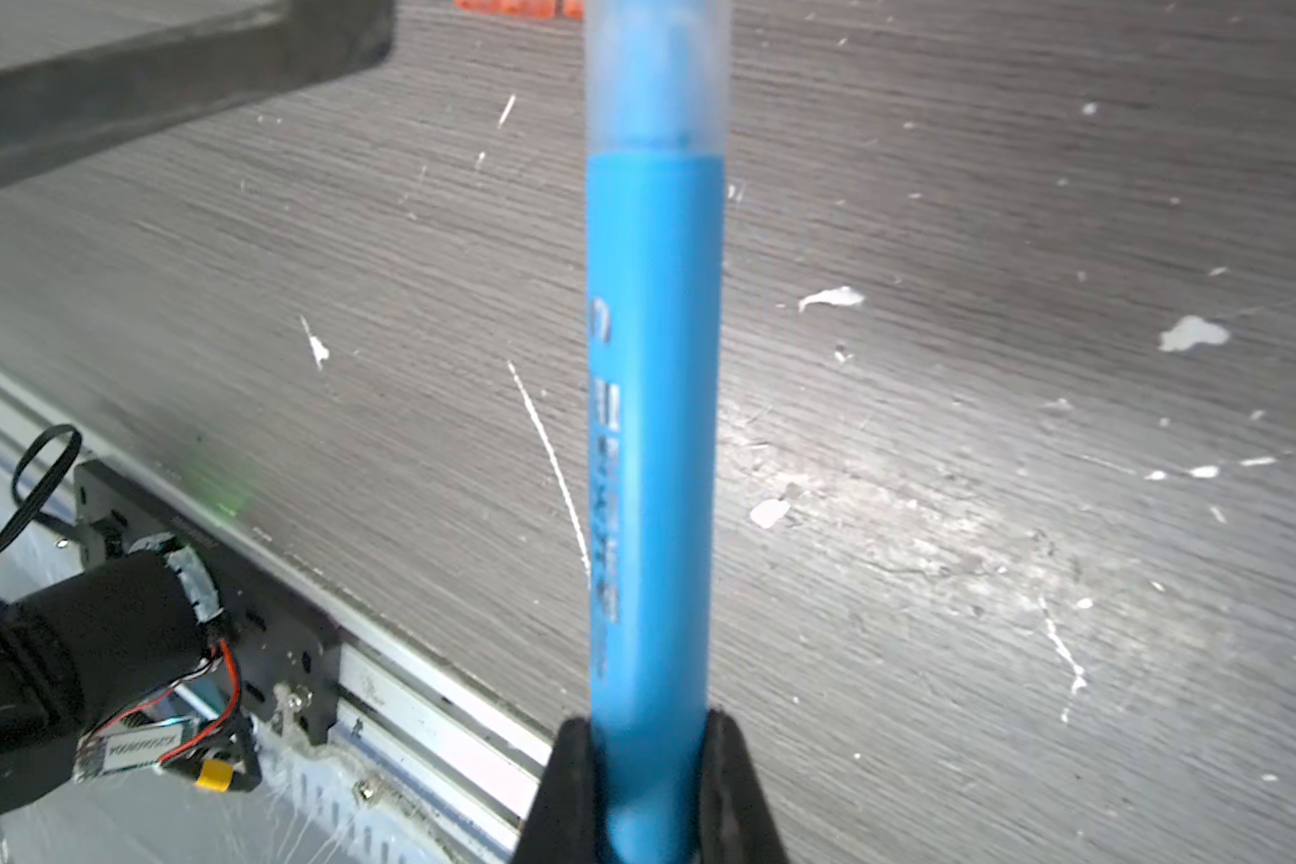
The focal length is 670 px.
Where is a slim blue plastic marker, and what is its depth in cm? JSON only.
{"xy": [663, 75], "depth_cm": 6.3}
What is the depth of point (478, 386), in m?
0.239
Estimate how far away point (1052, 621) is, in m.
0.165
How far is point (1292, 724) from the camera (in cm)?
14.7
